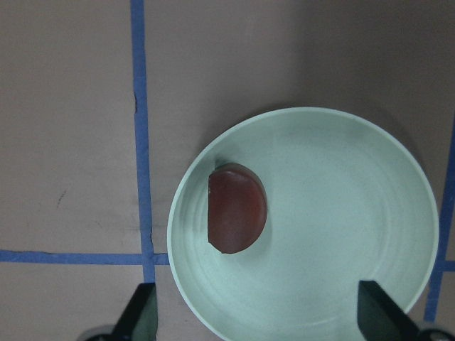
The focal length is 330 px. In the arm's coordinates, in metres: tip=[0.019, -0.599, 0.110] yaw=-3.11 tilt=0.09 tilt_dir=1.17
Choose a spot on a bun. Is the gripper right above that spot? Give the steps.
Bun: pixel (236, 207)
Spot straight below the gripper: (251, 234)
Gap right in the image ≈ -0.010 m
Gap up in the image ≈ 0.020 m
Image right, in the arm's axes = (cos(yaw), sin(yaw)) = (cos(-3.11), sin(-3.11)) = (-1.000, -0.032)
Image up, in the arm's axes = (-sin(yaw), cos(yaw)) = (0.032, -1.000)
Move = gap right × image right + gap up × image up = -0.010 × (-1.000, -0.032) + 0.020 × (0.032, -1.000) = (0.011, -0.020) m
New position = tip + move = (0.019, -0.599) + (0.011, -0.020) = (0.030, -0.619) m
Length of the move = √(0.011² + (-0.020)²) = 0.023 m
Lined up (within 0.02 m)? 0.023 ≥ 0.02, so no
